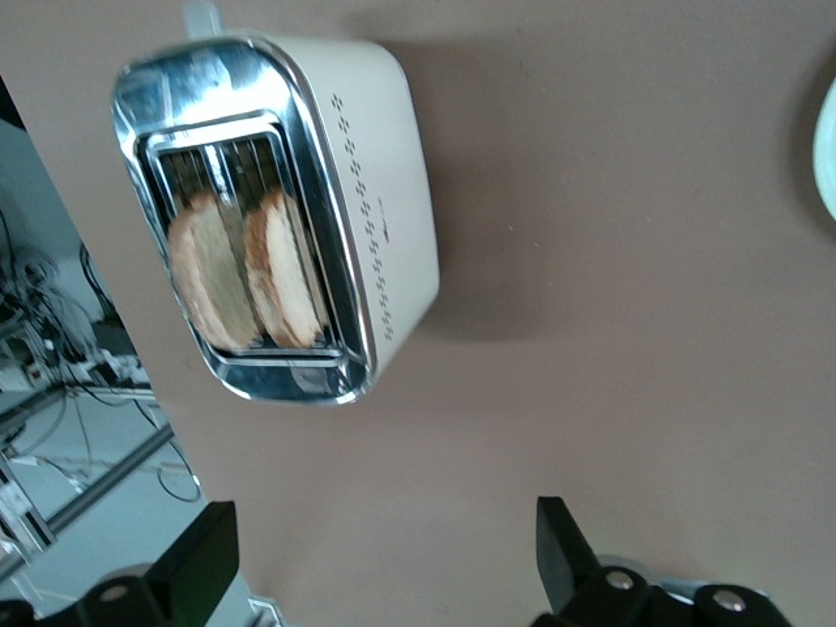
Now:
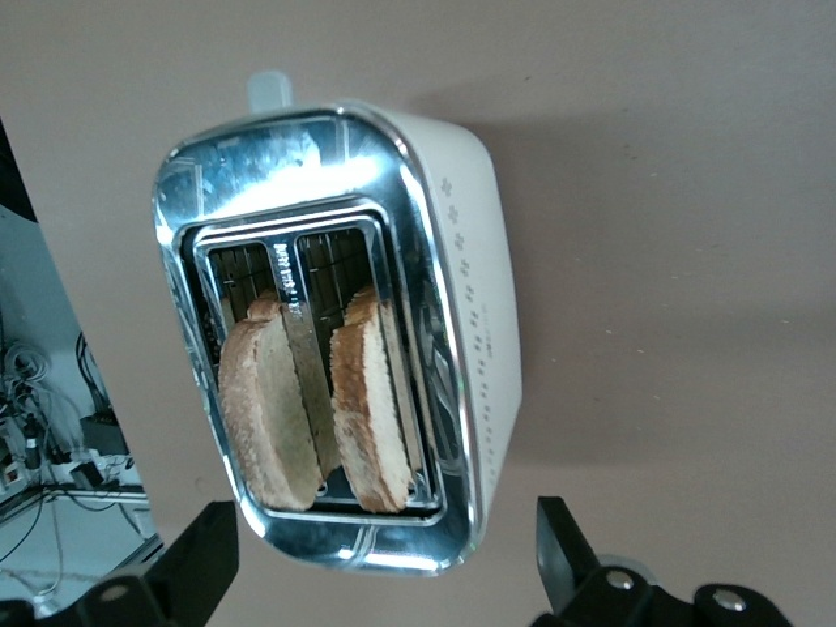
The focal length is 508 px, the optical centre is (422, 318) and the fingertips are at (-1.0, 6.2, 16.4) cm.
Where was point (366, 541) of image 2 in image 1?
[294, 380]
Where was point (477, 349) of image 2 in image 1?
[368, 232]
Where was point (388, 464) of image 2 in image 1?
[294, 312]
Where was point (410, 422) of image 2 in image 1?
[316, 287]
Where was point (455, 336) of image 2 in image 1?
[342, 219]
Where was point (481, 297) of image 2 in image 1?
[376, 192]
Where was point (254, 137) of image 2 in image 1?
[180, 61]
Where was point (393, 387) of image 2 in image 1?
[301, 260]
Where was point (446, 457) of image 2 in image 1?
[342, 313]
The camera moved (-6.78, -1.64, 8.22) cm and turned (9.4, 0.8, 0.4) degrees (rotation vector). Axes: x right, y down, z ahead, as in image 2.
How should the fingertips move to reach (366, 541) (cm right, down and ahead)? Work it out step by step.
Same point in image 1: (294, 380)
Lens distortion: small
With the camera's turn undone = (294, 380) rotated by (-9.4, -0.8, -0.4) degrees = (283, 468)
Shift in x = 283 - 366 = -83 px
Pixels from centre = 283 - 422 = -139 px
Depth = (focal length × move right - pixels from centre × move ahead) / shift = (508 × (-6.78) - (-139) × 8.22) / (-83) = (-3444.24 - (-1142.58)) / (-83) = -2301.66 / (-83) = 27.7 cm
Right of the camera = (x - centre x) × depth / focal length = (366 - 422) × 27.7 / 508 = -3.1 cm
Down from the camera = (y - centre y) × depth / focal length = (541 - 318) × 27.7 / 508 = 12.2 cm
Offset = (right, down, depth) - fingertips = (-3.1, 12.2, 27.7) - (-1.0, 6.2, 16.4) = (-2.1, 6.0, 11.3) cm
Between the fingers? no
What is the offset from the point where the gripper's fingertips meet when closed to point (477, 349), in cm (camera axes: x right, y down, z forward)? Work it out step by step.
Same point in image 1: (368, 232)
Lens distortion: small
With the camera's turn undone = (368, 232) rotated by (-9.4, -0.8, -0.4) degrees = (361, 316)
Shift in x = 361 - 477 = -116 px
Pixels from centre = 361 - 422 = -61 px
Depth = (focal length × move right - pixels from centre × move ahead) / shift = (508 × (-6.78) - (-61) × 8.22) / (-116) = (-3444.24 - (-501.42)) / (-116) = -2942.82 / (-116) = 25.4 cm
Right of the camera = (x - centre x) × depth / focal length = (477 - 422) × 25.4 / 508 = 2.8 cm
Down from the camera = (y - centre y) × depth / focal length = (349 - 318) × 25.4 / 508 = 1.6 cm
Offset = (right, down, depth) - fingertips = (2.8, 1.6, 25.4) - (-1.0, 6.2, 16.4) = (3.8, -4.6, 9.0) cm
Between the fingers? no
